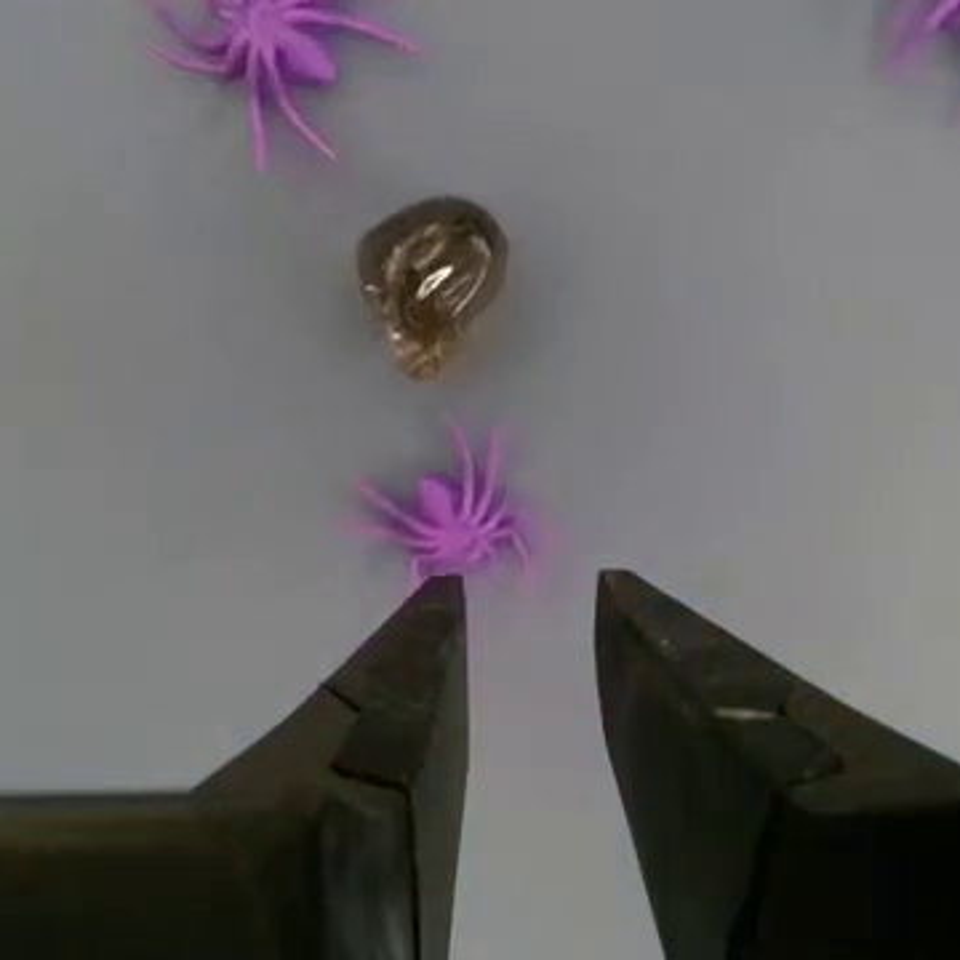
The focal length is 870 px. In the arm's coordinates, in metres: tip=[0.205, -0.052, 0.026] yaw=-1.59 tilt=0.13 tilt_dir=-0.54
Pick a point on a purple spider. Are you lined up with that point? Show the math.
Purple spider: pixel (460, 524)
Spot straight below the gripper: (493, 551)
Error right in the image ≈ -0.005 m
Error up in the image ≈ 0.005 m
Image right, in the arm's axes = (cos(yaw), sin(yaw)) = (cos(-1.59), sin(-1.59)) = (-0.019, -1.000)
Image up, in the arm's axes = (-sin(yaw), cos(yaw)) = (1.000, -0.019)
Move = error right · image right + error up · image up = -0.005 · (-0.019, -1.000) + 0.005 · (1.000, -0.019) = (0.005, 0.005) m
New position = tip + move = (0.205, -0.052) + (0.005, 0.005) = (0.210, -0.047) m
Length of the move = √(0.005² + 0.005²) = 0.007 m
Lined up (within 0.02 m)? 0.007 < 0.02, so yes
